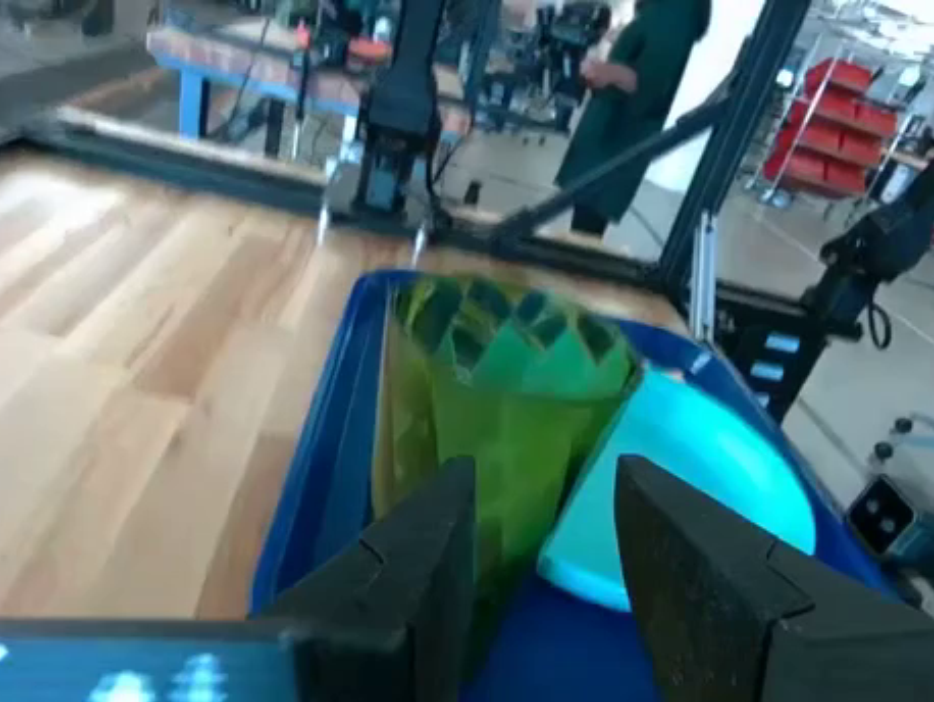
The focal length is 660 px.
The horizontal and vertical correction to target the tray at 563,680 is 2.2 centimeters right and 18.0 centimeters down.
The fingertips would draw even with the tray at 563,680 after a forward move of 13.9 centimeters.
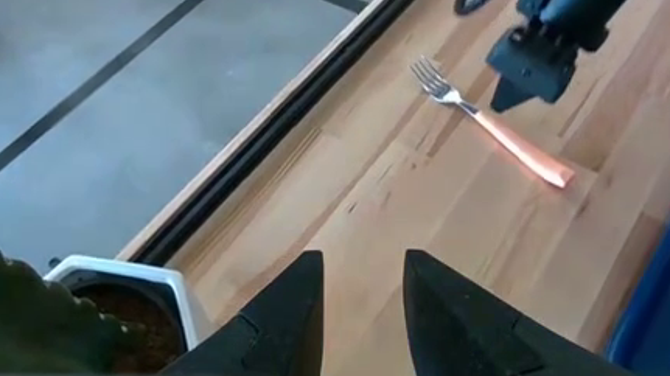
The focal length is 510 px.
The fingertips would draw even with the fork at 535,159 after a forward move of 35.7 centimeters.
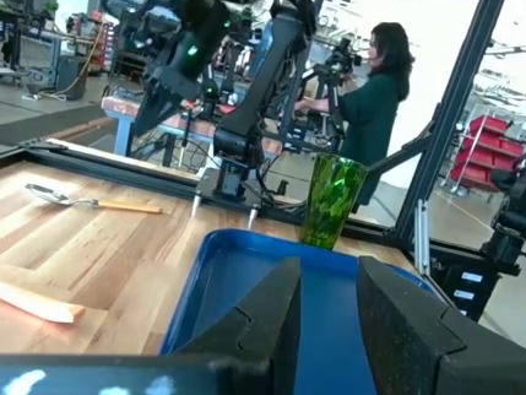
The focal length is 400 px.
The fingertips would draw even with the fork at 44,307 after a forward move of 20.7 centimeters.
